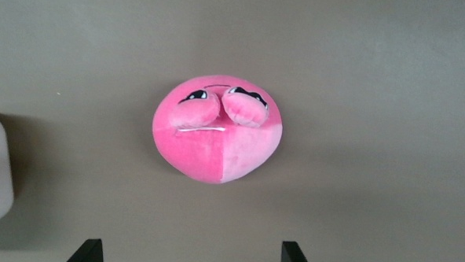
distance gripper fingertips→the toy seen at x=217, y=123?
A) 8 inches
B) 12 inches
A) 8 inches
